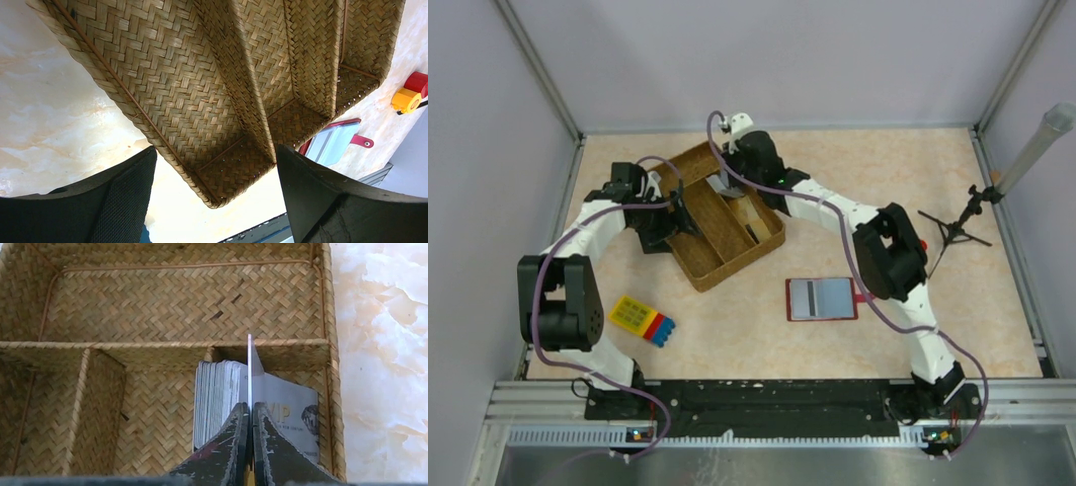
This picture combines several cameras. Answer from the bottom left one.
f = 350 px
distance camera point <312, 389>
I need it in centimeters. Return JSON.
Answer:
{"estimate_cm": 25.8}
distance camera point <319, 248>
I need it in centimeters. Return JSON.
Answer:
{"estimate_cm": 27.6}
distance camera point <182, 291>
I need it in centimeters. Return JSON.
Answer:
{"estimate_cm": 32.5}
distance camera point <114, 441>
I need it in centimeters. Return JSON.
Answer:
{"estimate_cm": 28.5}
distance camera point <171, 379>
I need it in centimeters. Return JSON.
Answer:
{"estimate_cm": 29.6}
